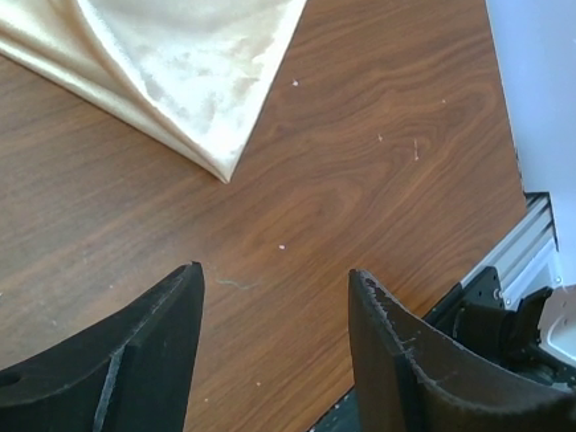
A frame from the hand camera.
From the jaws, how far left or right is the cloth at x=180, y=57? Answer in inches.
Left by 3.0 in
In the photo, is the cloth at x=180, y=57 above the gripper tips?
Yes
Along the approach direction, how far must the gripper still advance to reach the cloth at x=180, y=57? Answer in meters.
About 0.237 m
